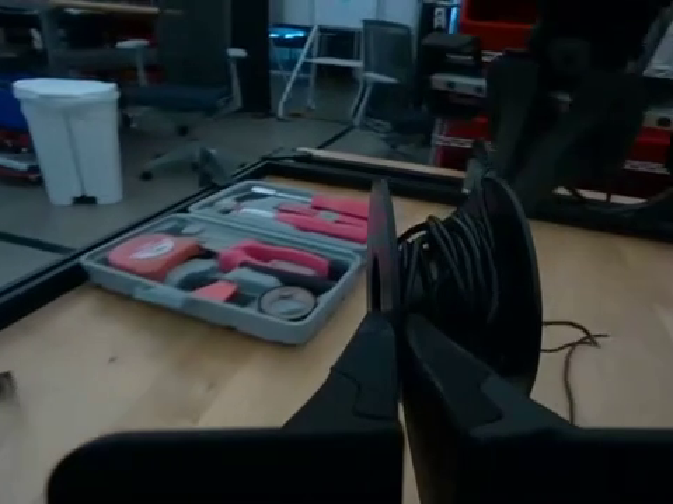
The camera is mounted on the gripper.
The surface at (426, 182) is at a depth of 63.0cm.
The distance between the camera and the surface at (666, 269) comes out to 46.6cm.
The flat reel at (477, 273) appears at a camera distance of 12.4cm.
